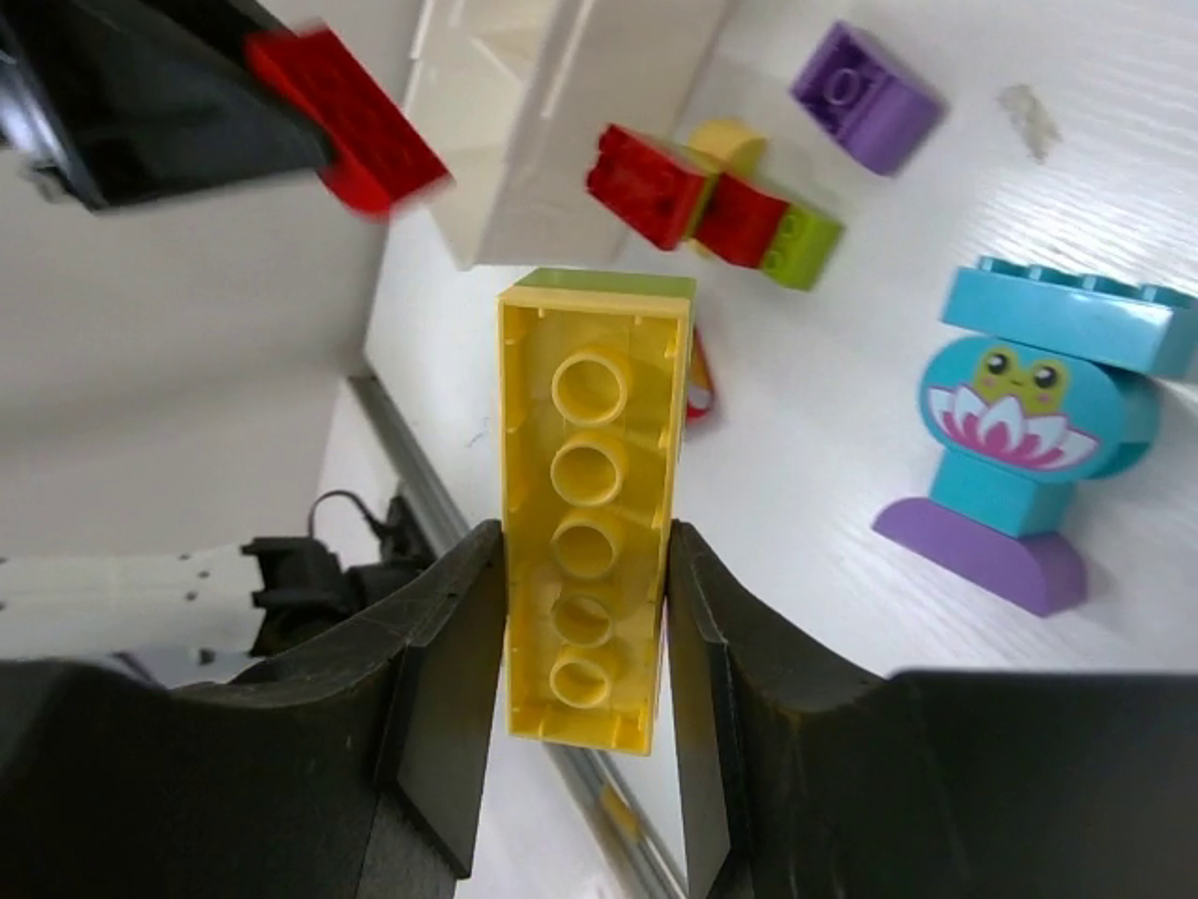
- the lime green lego near (805, 242) distance to camera: 306 millimeters.
- estimated width of the lime-on-red brick near (639, 178): 31 millimeters.
- the lime green lego near (805, 242) grasp width: 24 millimeters.
- measured depth of the lime-on-red brick near (639, 178): 297 millimeters.
